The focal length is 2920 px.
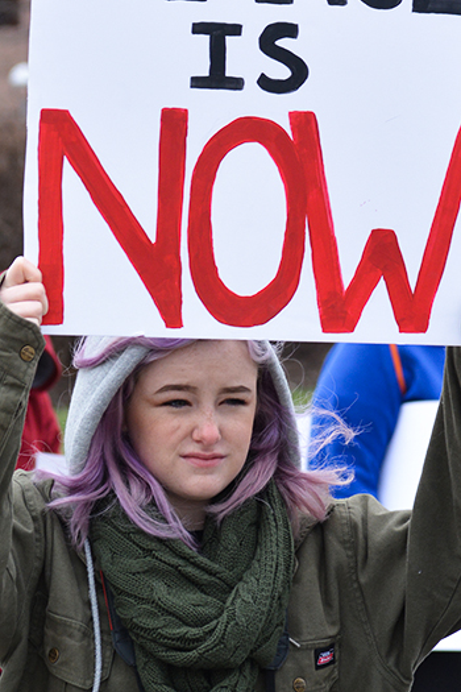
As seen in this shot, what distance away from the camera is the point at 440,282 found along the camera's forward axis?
414 centimetres

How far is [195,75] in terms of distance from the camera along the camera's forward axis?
410 cm

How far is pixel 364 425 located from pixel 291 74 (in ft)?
7.10

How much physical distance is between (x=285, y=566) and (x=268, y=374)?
43 centimetres

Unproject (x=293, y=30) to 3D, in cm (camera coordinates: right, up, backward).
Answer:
(9, 44, -413)

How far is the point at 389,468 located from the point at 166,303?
2.27 meters

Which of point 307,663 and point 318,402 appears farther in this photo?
point 318,402

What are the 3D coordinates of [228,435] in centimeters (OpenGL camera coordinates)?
(0, -13, -419)

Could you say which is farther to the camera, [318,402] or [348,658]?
[318,402]

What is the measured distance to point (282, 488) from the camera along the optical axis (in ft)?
14.4

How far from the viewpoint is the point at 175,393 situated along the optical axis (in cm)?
421

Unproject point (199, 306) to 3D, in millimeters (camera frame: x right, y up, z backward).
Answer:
(-44, 56, -4125)

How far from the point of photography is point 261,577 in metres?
4.02

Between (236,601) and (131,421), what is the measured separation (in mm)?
464

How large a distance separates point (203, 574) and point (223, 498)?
272mm

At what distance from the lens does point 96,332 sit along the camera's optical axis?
161 inches

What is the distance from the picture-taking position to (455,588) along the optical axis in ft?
13.5

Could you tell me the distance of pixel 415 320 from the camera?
163 inches

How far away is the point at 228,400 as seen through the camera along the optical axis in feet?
14.0

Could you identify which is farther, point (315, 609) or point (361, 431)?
point (361, 431)

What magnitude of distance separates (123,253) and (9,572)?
0.47m
